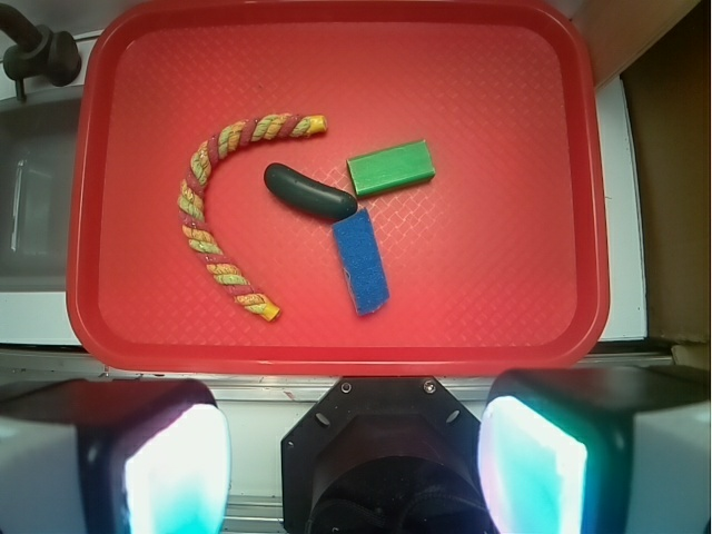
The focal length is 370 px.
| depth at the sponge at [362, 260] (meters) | 0.259 |
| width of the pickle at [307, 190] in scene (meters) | 0.024 |
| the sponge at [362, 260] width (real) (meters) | 0.027 |
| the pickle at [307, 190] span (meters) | 0.070 |
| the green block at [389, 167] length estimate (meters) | 0.060 |
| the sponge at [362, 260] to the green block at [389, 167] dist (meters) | 0.072 |
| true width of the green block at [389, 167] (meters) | 0.030 |
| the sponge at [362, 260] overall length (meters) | 0.069 |
